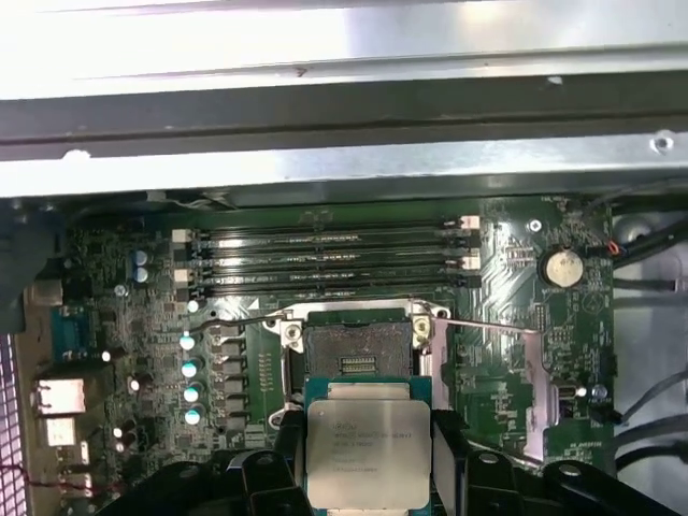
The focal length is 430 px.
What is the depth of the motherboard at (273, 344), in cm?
23.6
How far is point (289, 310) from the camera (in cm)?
23.4
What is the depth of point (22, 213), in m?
0.170
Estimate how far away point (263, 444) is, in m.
0.240
